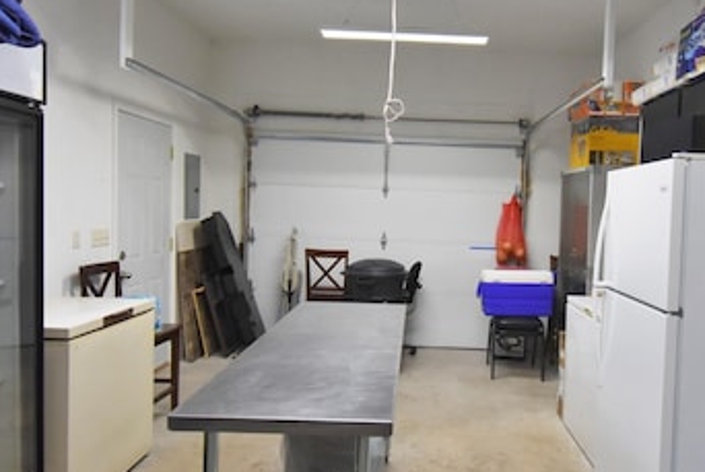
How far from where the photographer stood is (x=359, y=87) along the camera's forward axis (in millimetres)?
5755

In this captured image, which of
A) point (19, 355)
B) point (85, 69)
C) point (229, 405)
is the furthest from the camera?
point (85, 69)

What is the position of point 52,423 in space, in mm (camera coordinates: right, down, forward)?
(-1266, 809, 2614)

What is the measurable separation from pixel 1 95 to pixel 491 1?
3356mm

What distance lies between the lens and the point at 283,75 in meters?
5.84

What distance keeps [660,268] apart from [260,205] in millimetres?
4562

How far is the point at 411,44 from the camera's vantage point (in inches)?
218

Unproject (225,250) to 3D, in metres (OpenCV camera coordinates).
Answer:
(-1.11, 0.13, 5.33)

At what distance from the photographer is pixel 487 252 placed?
5668mm

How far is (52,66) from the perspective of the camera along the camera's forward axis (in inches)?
132

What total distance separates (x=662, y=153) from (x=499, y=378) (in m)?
2.47

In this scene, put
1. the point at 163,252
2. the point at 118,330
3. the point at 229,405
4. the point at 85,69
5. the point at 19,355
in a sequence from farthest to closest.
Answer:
1. the point at 163,252
2. the point at 85,69
3. the point at 118,330
4. the point at 19,355
5. the point at 229,405

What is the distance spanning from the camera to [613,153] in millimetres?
4246

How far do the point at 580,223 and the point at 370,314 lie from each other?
2414 mm

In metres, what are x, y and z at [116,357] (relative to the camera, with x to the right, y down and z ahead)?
(-1.14, 0.60, 2.96)

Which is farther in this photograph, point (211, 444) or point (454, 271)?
point (454, 271)

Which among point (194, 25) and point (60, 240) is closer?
point (60, 240)

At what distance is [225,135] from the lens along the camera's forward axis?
587 centimetres

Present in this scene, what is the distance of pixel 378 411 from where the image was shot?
5.22 feet

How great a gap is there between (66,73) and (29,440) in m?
2.11

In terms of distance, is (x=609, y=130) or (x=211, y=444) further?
(x=609, y=130)

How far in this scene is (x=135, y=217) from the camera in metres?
4.39

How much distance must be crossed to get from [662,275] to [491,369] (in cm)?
309
